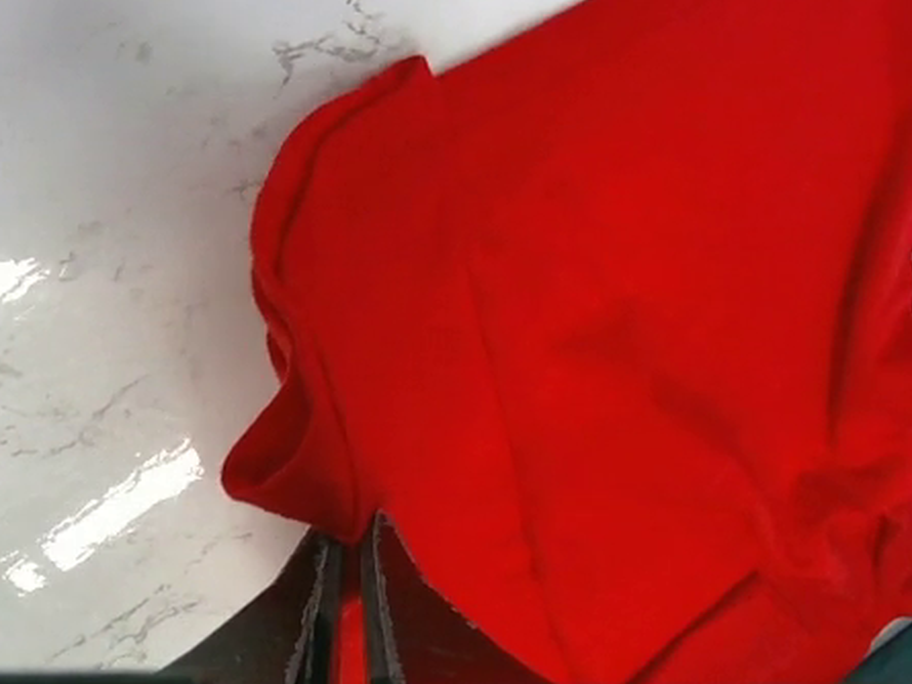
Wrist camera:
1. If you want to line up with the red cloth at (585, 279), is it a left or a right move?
right
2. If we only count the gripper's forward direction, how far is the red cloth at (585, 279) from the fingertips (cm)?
10.8 cm
